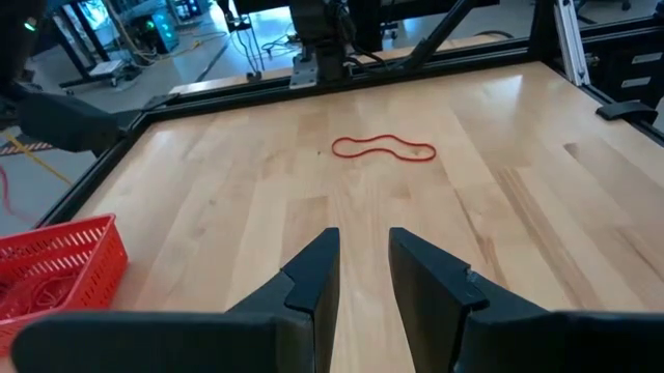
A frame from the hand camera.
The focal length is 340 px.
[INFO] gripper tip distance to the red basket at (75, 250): 37.1 centimeters
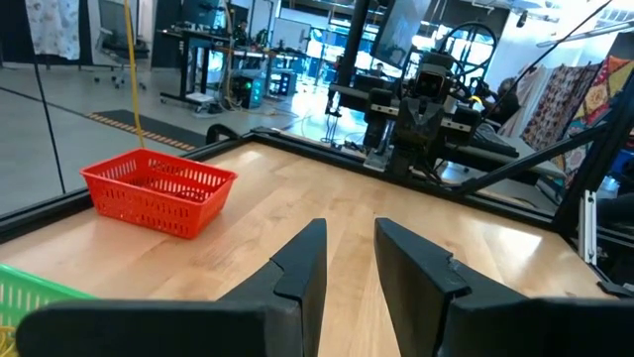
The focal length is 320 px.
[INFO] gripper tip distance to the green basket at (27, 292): 23.0 centimeters
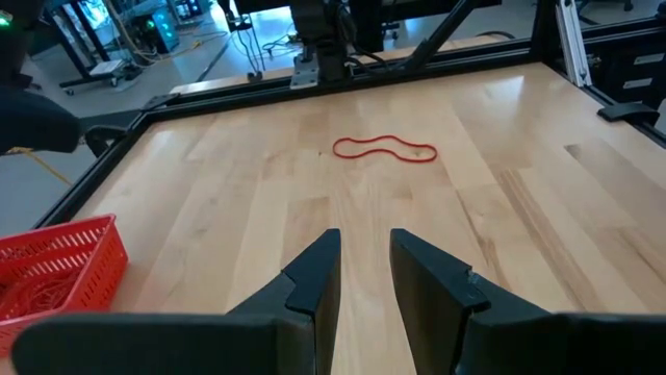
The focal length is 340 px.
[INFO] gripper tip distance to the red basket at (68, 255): 38.0 centimeters
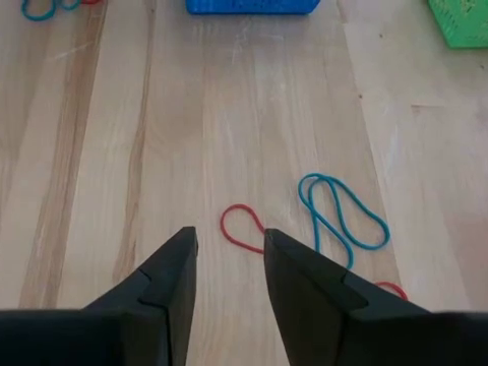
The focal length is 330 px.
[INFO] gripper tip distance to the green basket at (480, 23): 34.2 centimeters
